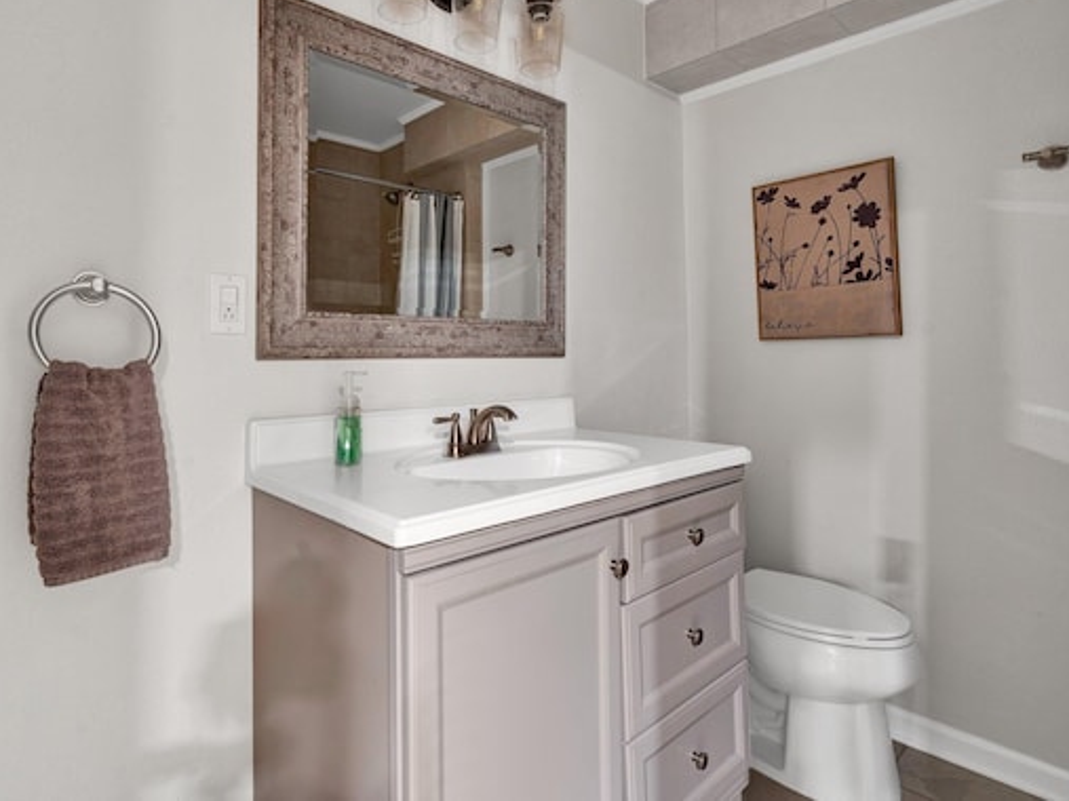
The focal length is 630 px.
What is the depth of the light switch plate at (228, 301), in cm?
127.7
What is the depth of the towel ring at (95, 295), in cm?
108.8
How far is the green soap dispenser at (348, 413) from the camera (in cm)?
132.9
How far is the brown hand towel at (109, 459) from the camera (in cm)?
103.6
